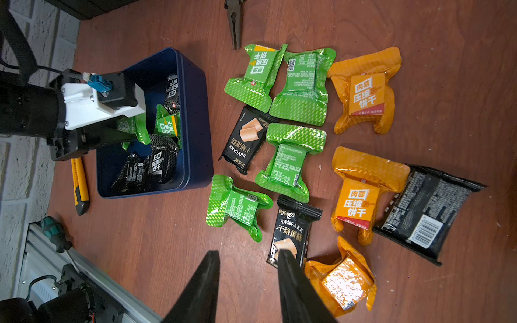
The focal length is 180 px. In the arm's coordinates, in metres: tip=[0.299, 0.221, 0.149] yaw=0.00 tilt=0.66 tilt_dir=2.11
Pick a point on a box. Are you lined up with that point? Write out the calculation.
Box: at (196, 126)
Going straight down, the gripper lands at: (292, 217)
Gap right in the image ~ -0.127 m
Gap up in the image ~ 0.107 m
Image right, in the arm's axes = (cos(yaw), sin(yaw)) = (cos(0.00), sin(0.00)) = (1.000, 0.000)
Image up, in the arm's axes = (-sin(yaw), cos(yaw)) = (0.000, 1.000)
Move = gap right * image right + gap up * image up = -0.127 * (1.000, 0.000) + 0.107 * (0.000, 1.000) = (-0.127, 0.107) m
Goal = tip + move = (0.299, 0.221) + (-0.127, 0.107) = (0.172, 0.328) m
Distance to move = sqrt((-0.127)**2 + 0.107**2) = 0.166 m
Lined up (within 0.02 m)? 0.166 >= 0.02, so no
